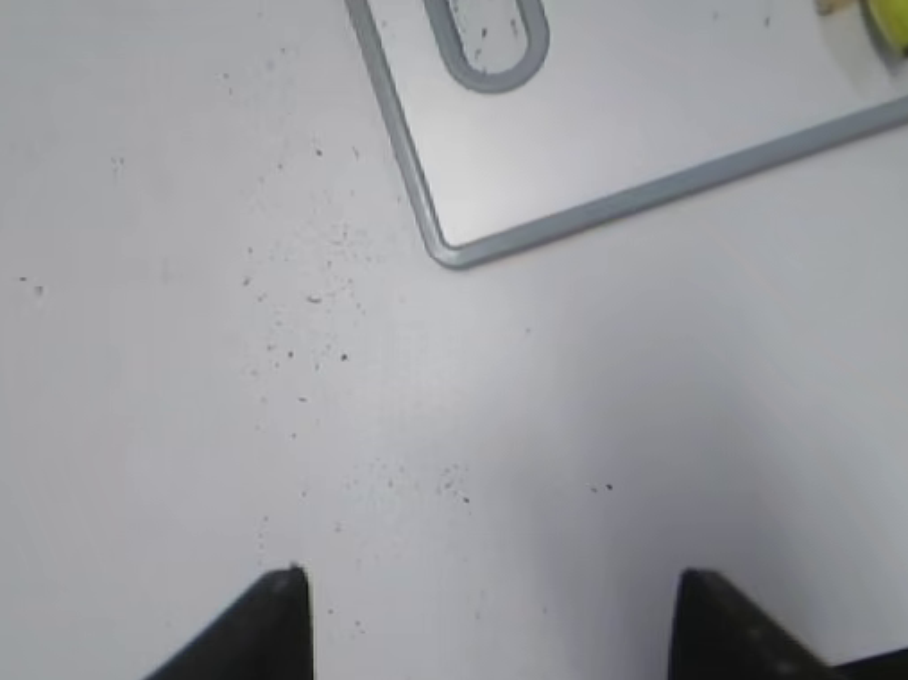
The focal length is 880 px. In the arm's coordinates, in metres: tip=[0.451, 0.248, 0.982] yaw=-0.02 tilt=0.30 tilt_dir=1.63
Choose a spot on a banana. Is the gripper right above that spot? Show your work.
Banana: at (905, 34)
Where the gripper would land: (495, 452)
Gap right in the image ≈ 0.132 m
Gap up in the image ≈ 0.144 m
Image right, in the arm's axes = (cos(yaw), sin(yaw)) = (cos(-0.02), sin(-0.02)) = (1.000, -0.020)
Image up, in the arm's axes = (-sin(yaw), cos(yaw)) = (0.020, 1.000)
Move = gap right * image right + gap up * image up = 0.132 * (1.000, -0.020) + 0.144 * (0.020, 1.000) = (0.135, 0.141) m
New position = tip + move = (0.451, 0.248) + (0.135, 0.141) = (0.586, 0.389) m
Length of the move = sqrt(0.135^2 + 0.141^2) = 0.195 m
Lined up (within 0.02 m)? 0.195 >= 0.02, so no
